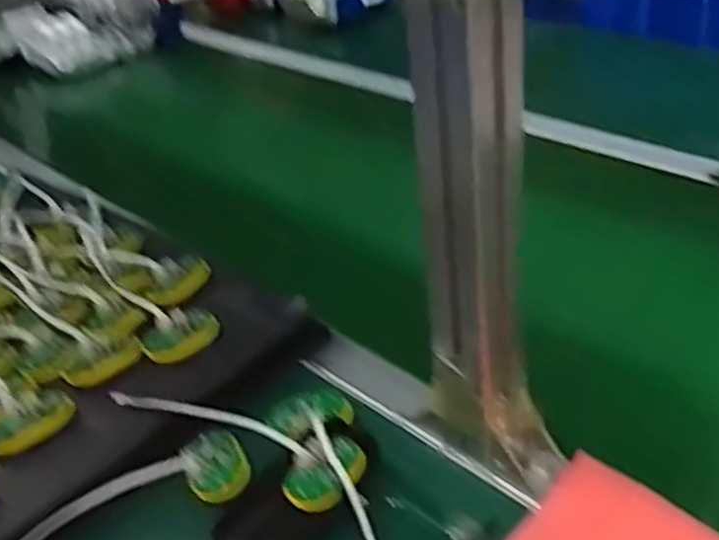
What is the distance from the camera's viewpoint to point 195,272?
656 millimetres

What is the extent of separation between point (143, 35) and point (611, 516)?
3.628 feet

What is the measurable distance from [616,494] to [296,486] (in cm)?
18.9

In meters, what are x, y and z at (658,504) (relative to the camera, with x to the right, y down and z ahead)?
(0.170, 0.134, 0.438)

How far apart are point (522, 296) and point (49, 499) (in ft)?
1.722

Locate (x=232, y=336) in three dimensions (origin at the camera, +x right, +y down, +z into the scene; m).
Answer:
(-0.096, 0.050, 0.604)

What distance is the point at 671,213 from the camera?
2.689ft

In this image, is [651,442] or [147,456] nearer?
[147,456]

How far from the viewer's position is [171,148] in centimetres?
121.9

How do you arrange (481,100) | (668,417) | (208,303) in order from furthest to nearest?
(668,417)
(208,303)
(481,100)

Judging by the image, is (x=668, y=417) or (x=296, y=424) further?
(x=668, y=417)

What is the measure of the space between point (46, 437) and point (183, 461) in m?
0.097

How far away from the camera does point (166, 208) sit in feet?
4.340

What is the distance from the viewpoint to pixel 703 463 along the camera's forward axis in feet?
2.957

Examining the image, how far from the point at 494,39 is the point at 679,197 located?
0.533 meters

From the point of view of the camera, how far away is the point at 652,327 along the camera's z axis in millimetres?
874

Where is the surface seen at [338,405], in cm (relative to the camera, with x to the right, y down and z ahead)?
(-1.4, 9.3, 54.2)

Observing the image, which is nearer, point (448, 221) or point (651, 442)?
point (448, 221)

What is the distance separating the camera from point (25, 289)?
66.2cm

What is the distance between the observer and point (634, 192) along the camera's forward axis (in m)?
0.812

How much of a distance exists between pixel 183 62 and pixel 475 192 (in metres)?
0.871

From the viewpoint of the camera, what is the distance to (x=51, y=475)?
513 mm

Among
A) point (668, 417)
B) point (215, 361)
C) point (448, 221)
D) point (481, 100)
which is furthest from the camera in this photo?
point (668, 417)
